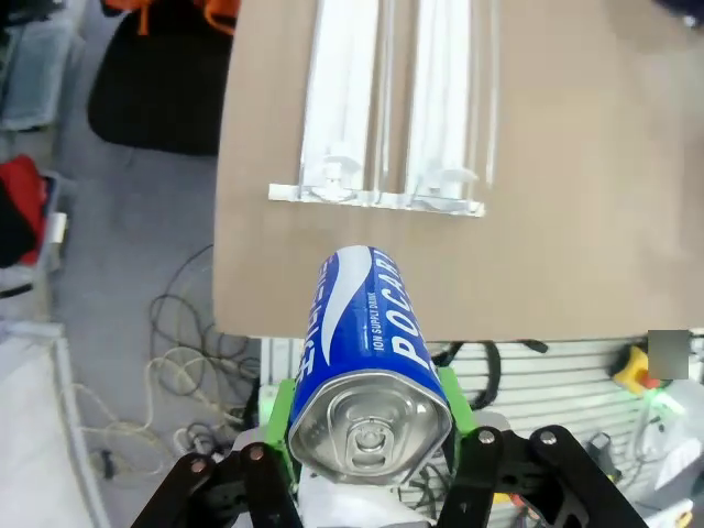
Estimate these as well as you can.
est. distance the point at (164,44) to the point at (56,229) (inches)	29.3
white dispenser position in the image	(386,106)
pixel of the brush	No brush in this image
